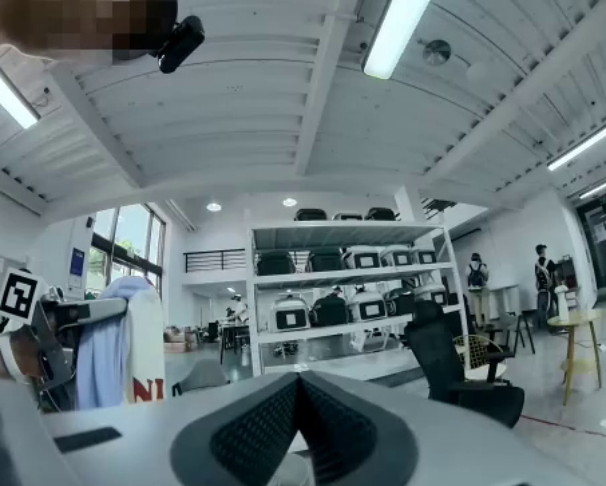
- Which sits in front relative to the camera, the clothing @ x=115, y=344 or the spot at x=225, y=182? Tell me briefly.
- the clothing @ x=115, y=344
- Give me the depth of the spot at x=266, y=138. Tell me briefly.
- Looks like 205 centimetres.
- Roughly how far is the spot at x=113, y=222 from the clothing @ x=115, y=344 in the actual scene? Tell me briefly.
- About 574 centimetres, straight-line.
